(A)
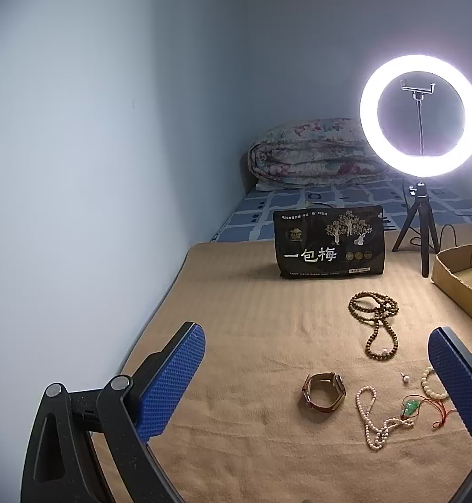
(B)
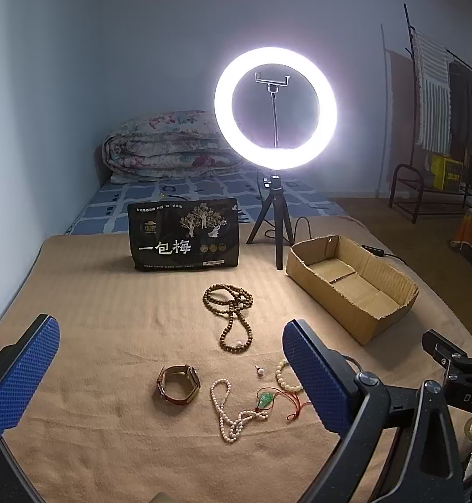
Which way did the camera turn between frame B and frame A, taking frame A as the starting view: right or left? right
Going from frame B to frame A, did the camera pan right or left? left
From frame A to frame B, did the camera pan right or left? right
